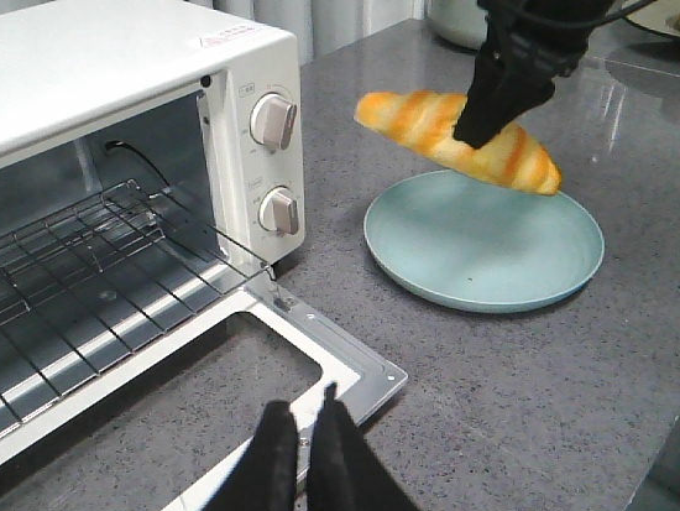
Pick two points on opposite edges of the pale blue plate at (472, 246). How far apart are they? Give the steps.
True span ≈ 19.0 cm
Edges: (365, 222), (597, 267)
Span in the image = √((597 - 365)² + (267 - 222)²) = 236 px
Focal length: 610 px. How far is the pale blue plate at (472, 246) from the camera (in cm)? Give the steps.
Distance = focal length × true span / span in the image = 610 × 19.0 / 236 = 49.1 cm
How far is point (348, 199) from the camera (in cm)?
61.7
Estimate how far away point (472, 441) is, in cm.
39.2
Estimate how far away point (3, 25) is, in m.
0.431
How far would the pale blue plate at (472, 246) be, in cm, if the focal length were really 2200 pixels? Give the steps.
Distance = focal length × true span / span in the image = 2200 × 19.0 / 236 = 177.1 cm
